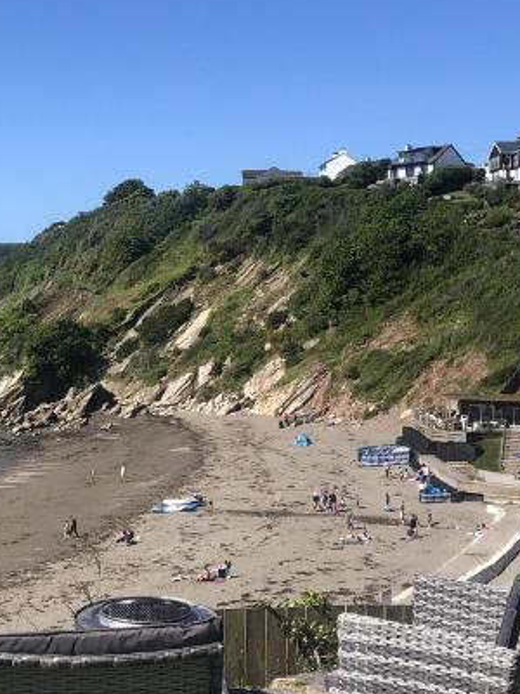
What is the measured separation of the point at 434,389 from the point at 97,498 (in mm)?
18653

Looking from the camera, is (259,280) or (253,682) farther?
(259,280)

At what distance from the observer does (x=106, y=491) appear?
125ft

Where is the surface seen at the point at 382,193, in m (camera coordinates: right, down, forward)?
(8.51, -10.71, 76.66)

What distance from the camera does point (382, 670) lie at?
4894mm

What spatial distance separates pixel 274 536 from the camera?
29567 mm

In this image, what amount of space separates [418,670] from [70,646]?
186 centimetres

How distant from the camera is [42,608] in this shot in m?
22.3

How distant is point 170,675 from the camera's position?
3.49 m

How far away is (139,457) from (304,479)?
1016 cm

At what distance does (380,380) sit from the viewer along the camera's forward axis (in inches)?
2080

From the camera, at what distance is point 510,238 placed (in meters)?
61.9

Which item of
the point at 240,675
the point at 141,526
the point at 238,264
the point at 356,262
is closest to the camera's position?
the point at 240,675

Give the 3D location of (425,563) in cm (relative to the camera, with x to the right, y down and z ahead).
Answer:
(387, 506, 2581)

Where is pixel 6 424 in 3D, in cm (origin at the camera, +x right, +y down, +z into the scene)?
(-1389, 422, 5948)

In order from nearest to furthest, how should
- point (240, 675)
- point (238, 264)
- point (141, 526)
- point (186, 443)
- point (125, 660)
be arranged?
point (125, 660) → point (240, 675) → point (141, 526) → point (186, 443) → point (238, 264)

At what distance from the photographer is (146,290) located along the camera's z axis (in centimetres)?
7626

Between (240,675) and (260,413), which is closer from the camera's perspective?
(240,675)

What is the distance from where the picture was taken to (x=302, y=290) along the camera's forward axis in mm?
65836

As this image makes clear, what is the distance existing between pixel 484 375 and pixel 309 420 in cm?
935

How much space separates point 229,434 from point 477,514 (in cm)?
2125

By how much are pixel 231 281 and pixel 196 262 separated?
5.52m

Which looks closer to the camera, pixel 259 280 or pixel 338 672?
pixel 338 672
